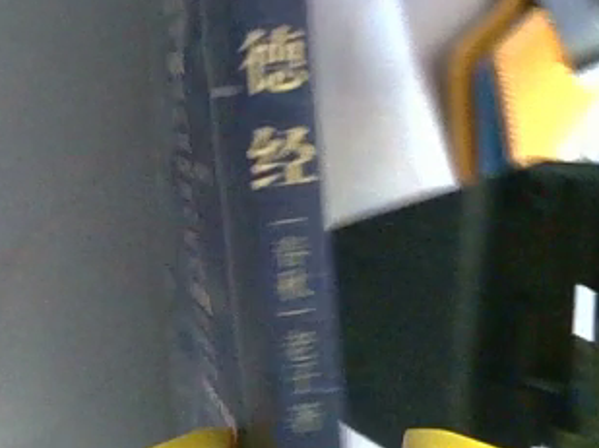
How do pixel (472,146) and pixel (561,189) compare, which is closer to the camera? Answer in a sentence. Depth-wise, of pixel (472,146) and pixel (561,189), the nearer is pixel (561,189).
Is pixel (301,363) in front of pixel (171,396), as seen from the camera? yes
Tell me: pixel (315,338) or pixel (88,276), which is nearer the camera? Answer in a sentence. Of pixel (315,338) and pixel (88,276), the shallower in depth is pixel (315,338).
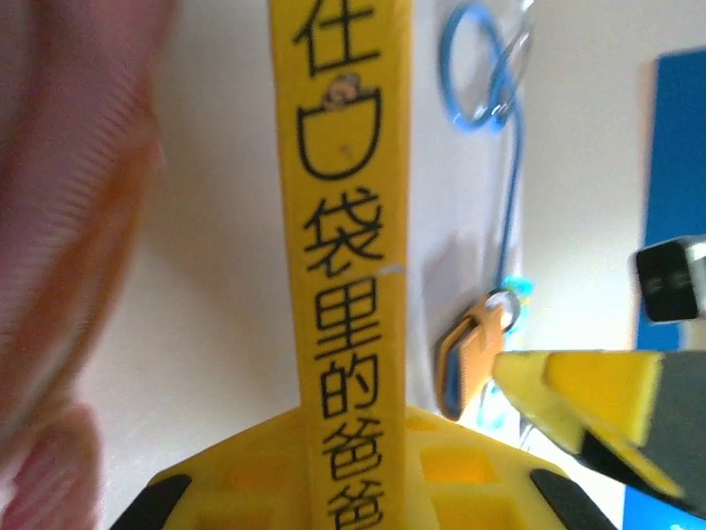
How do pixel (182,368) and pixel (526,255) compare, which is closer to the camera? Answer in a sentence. Depth-wise, of pixel (182,368) and pixel (526,255), the nearer is pixel (182,368).
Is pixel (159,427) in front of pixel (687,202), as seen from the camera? yes
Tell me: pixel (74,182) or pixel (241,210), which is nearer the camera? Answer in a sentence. Of pixel (74,182) and pixel (241,210), the shallower in depth is pixel (74,182).
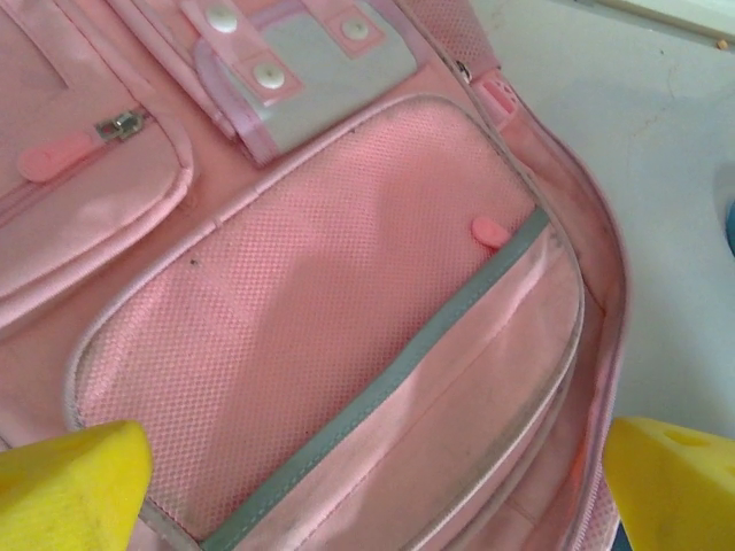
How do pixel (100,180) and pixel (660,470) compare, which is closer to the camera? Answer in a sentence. Depth-wise, of pixel (100,180) and pixel (660,470), the nearer is pixel (660,470).
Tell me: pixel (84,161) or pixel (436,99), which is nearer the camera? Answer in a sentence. Of pixel (84,161) and pixel (436,99), the shallower in depth is pixel (84,161).
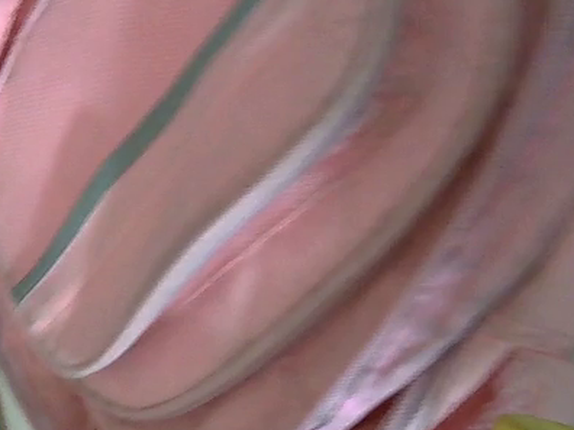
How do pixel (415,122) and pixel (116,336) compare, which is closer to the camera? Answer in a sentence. Depth-wise, of pixel (415,122) and pixel (116,336), the nearer is pixel (415,122).
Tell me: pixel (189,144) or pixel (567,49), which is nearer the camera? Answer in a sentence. Of pixel (189,144) and pixel (567,49), the shallower in depth is pixel (567,49).
